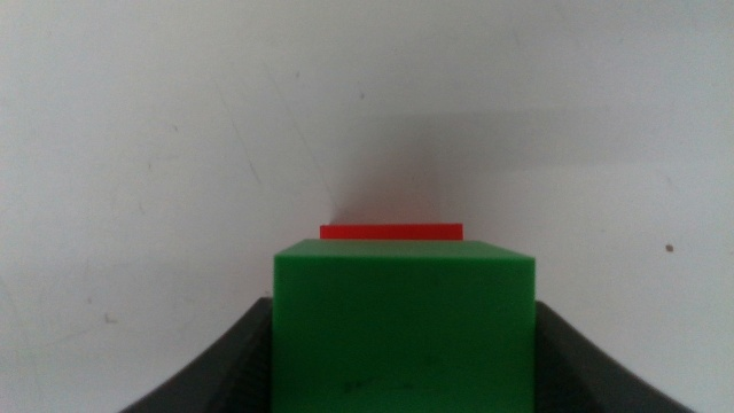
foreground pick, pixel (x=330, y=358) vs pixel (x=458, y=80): pixel (x=330, y=358)
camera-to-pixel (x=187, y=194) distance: 21.4cm
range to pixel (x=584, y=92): 22.4cm
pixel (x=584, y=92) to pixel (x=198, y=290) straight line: 18.3cm
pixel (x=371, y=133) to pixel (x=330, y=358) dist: 13.5cm
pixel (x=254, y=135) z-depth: 21.7cm
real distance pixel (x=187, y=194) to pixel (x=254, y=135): 3.6cm
